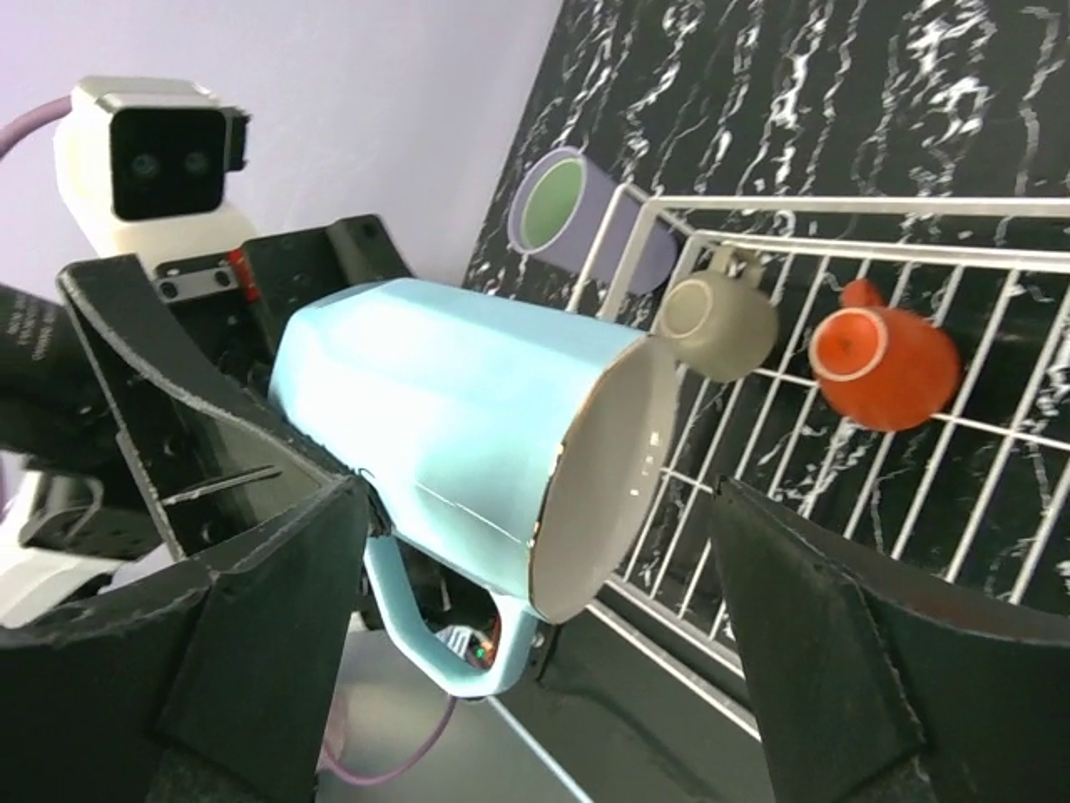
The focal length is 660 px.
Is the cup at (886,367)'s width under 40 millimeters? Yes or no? no
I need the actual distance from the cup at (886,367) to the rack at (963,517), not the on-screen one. 112 millimeters
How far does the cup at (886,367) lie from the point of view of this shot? 312 millimeters
